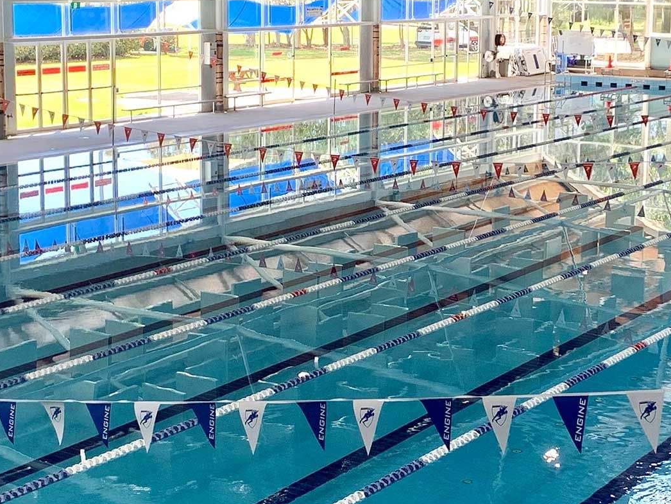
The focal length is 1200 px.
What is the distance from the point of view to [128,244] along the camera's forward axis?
13394 millimetres

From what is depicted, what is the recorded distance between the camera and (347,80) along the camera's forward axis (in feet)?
103

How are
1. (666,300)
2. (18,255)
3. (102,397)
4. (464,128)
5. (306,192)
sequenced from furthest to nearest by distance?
(464,128)
(306,192)
(18,255)
(666,300)
(102,397)

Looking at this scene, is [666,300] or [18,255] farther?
[18,255]

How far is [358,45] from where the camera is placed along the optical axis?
3141 centimetres

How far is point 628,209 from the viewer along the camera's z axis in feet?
48.8

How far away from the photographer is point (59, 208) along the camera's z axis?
50.5 feet

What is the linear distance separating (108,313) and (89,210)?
4.64m

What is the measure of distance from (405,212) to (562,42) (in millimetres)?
21015

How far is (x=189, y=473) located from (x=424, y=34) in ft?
87.6

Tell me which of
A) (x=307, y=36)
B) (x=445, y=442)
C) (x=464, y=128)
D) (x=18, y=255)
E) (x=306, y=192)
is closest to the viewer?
(x=445, y=442)

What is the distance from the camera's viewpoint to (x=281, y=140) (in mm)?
21594

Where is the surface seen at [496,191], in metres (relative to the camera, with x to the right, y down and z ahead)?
(2.20, -0.83, 16.28)

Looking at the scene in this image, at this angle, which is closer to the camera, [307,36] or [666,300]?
[666,300]

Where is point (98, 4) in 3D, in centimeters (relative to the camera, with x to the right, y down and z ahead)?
(-464, -486, 2372)

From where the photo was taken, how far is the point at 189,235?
1379 cm

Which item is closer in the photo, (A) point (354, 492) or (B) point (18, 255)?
(A) point (354, 492)

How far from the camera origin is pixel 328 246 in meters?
13.2

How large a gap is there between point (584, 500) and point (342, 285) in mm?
4900

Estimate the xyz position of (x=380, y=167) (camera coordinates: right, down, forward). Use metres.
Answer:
(0.69, -1.28, 18.19)

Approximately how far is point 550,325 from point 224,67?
54.5 feet

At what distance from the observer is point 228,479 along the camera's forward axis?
7.44m

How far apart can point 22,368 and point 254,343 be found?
182 cm
